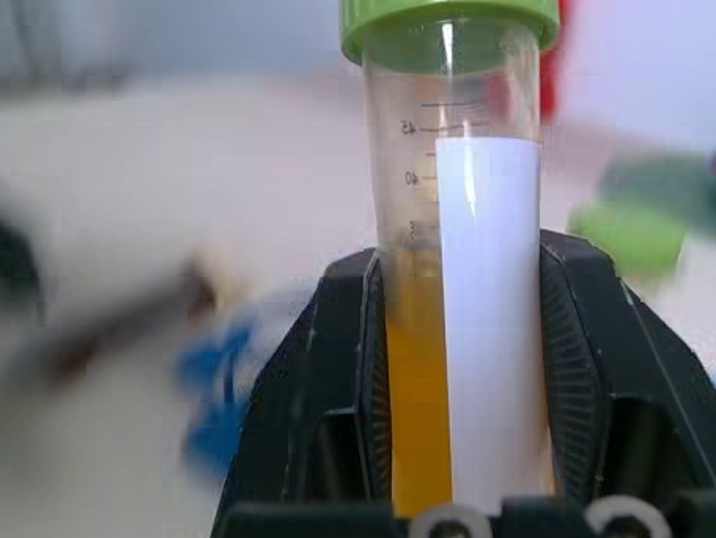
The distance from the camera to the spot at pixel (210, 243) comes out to 435 millimeters.
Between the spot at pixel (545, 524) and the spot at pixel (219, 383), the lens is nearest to the spot at pixel (545, 524).
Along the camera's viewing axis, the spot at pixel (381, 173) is 94 millimeters out.
